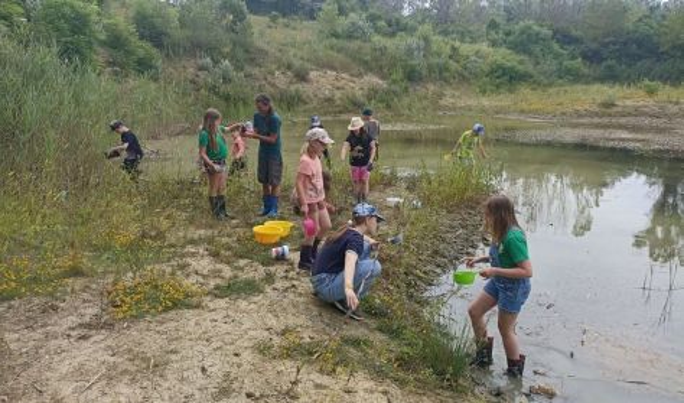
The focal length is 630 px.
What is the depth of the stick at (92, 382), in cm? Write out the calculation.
Edge pixels: (104, 370), (81, 392)
Real size ≈ 21.9 cm
Apparent size = √((104 - 81)² + (392 - 370)²) = 32 px
Distance = focal length × real size / apparent size = 630 × 21.9 / 32 = 431.2 cm
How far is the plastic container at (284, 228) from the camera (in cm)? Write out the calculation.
Edge pixels: (263, 224), (293, 224)
Real size ≈ 38.1 cm
Apparent size = 293 - 263 = 30 px
Distance = focal length × real size / apparent size = 630 × 38.1 / 30 = 800.1 cm
